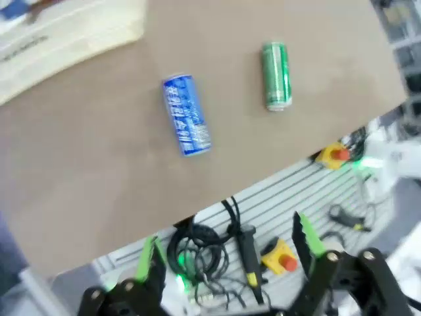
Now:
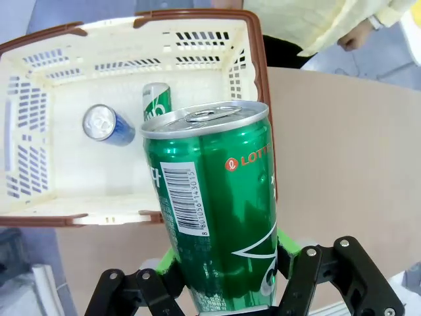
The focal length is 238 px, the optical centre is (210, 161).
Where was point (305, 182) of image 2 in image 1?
[214, 16]
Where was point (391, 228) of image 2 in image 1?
[341, 61]
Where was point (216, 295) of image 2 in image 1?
moved
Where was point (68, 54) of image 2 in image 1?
out of view
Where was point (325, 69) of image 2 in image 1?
out of view
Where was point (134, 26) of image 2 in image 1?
out of view
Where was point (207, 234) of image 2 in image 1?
moved
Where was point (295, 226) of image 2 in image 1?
[220, 60]
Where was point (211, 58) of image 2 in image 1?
out of view
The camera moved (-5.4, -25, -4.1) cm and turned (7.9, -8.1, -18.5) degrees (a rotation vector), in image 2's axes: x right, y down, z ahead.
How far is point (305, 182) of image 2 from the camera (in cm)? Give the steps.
In image 1: (214, 16)
Lens distortion: too large to triangulate
Estimated depth ≈ 48.6 cm
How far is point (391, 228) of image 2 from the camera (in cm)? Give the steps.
In image 1: (341, 61)
Lens distortion: too large to triangulate
Estimated depth ≈ 52.5 cm
